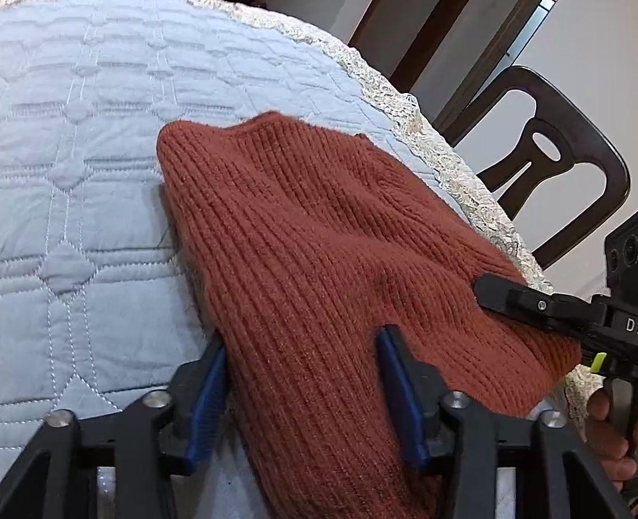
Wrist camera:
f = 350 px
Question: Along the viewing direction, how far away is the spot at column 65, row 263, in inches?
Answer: 4.6 in

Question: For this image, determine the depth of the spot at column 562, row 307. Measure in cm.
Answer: 14.1 cm

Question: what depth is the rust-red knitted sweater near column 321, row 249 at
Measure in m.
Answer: 0.133 m

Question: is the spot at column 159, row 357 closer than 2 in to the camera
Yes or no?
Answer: No

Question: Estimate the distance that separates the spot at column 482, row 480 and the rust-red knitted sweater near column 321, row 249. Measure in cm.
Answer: 9.8 cm

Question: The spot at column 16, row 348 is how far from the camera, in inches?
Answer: 3.4 in

